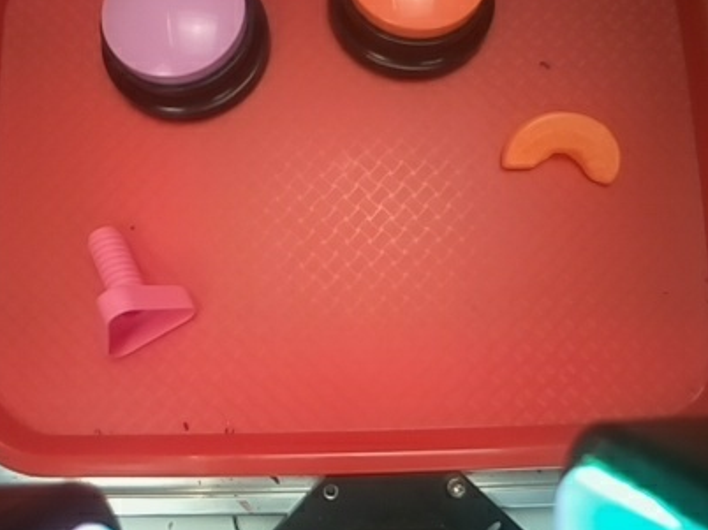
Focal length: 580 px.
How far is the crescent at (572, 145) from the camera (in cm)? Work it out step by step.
Actual size ≈ 5.9 cm
Endpoints: (510, 136), (620, 153)
Size in pixels = √((620 - 510)² + (153 - 136)²) = 111 px
Distance from the camera = focal length · actual size / size in pixels = 580 · 5.9 / 111 = 30.8 cm
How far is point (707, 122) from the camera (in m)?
0.30
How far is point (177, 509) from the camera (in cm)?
29.4
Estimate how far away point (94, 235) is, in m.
0.28
